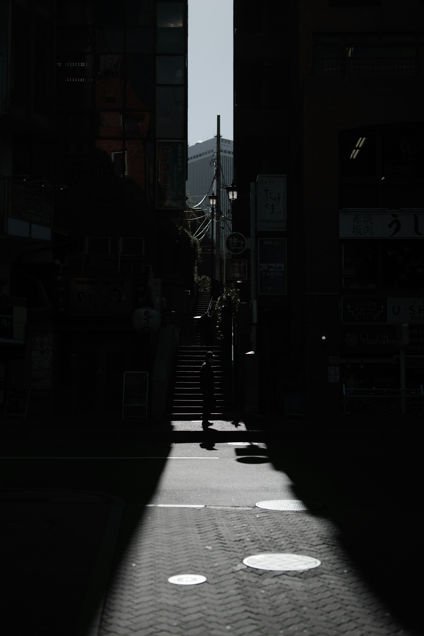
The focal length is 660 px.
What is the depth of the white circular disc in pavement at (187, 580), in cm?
492.6
